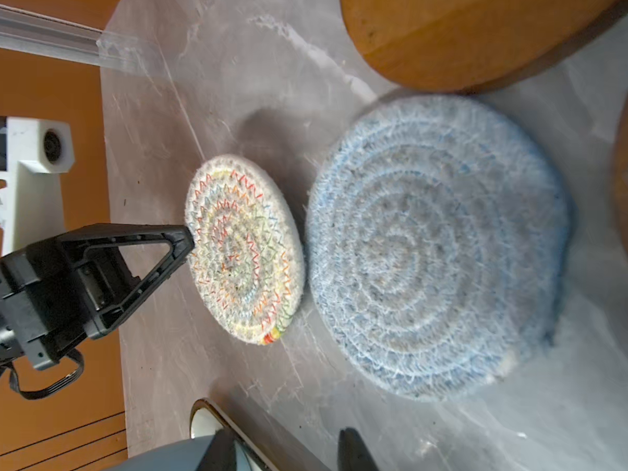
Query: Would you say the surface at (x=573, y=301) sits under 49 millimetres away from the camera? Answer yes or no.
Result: no
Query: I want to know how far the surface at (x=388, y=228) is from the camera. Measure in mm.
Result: 137 millimetres
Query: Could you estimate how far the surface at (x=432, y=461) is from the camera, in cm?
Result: 13.7 centimetres
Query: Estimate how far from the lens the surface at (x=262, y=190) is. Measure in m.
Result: 0.173 metres
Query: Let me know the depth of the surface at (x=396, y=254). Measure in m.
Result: 0.136 metres
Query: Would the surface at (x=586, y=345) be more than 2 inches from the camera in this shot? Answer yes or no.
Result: yes
